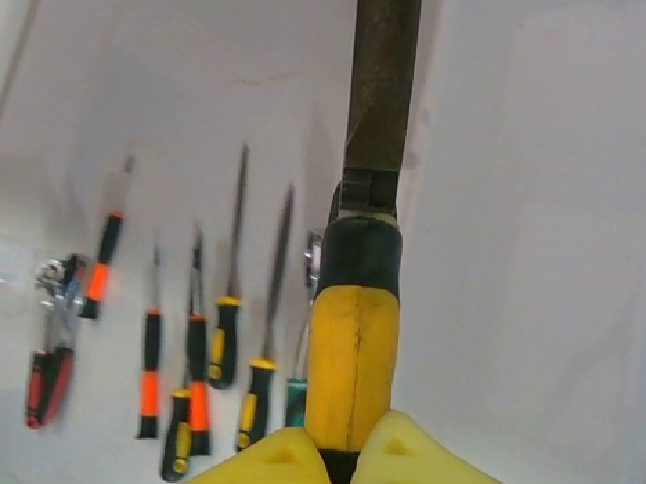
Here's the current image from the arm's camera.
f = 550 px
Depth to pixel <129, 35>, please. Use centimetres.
Roughly 53.2 cm
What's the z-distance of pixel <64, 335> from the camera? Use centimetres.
Roughly 49.1 cm
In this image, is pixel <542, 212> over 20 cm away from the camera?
Yep
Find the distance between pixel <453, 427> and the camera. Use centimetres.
Roughly 26.3 cm
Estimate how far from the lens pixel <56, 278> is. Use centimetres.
Roughly 48.8 cm
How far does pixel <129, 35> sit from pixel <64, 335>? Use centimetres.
Roughly 29.1 cm
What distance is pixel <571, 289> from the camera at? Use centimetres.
Roughly 24.4 cm
